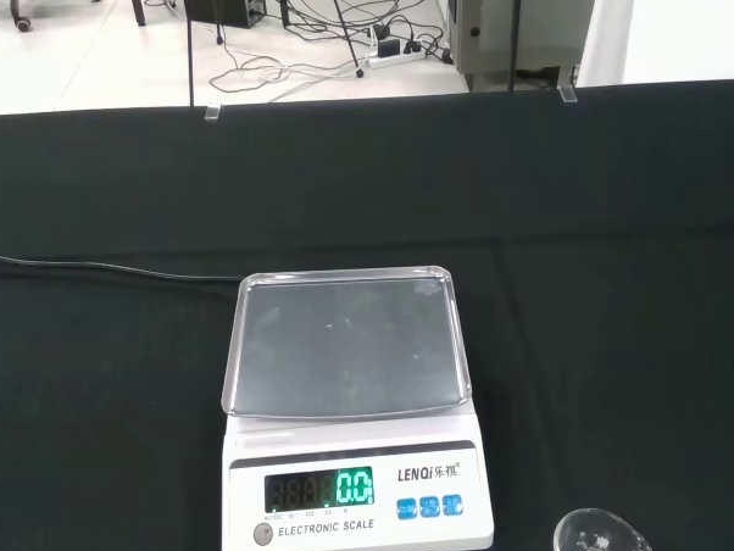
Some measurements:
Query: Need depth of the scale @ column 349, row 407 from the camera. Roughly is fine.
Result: 55cm
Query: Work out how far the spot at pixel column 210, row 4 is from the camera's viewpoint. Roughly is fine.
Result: 294cm
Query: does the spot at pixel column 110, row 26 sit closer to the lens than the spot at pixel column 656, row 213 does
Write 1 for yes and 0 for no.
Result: 0
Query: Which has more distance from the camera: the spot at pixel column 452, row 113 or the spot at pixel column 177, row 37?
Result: the spot at pixel column 177, row 37
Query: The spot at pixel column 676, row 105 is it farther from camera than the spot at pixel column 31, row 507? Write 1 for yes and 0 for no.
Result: 1
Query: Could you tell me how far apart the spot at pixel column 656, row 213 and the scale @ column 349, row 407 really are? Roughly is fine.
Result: 47cm
